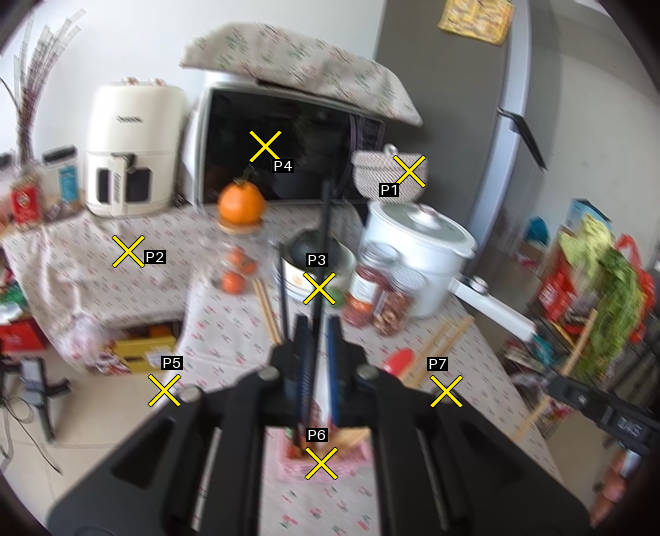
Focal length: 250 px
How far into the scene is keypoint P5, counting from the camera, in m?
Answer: Around 0.252 m.
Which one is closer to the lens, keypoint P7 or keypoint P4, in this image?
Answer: Keypoint P7.
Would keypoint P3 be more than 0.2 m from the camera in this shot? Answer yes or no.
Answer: No.
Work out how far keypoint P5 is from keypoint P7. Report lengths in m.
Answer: Around 0.331 m.
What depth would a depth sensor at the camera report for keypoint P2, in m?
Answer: Around 0.433 m.
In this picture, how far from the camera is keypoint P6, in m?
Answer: Around 0.150 m.
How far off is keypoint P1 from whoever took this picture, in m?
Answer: Around 0.460 m.
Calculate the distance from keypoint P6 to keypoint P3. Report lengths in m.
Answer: Around 0.145 m.
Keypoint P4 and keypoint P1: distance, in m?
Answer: Around 0.294 m.
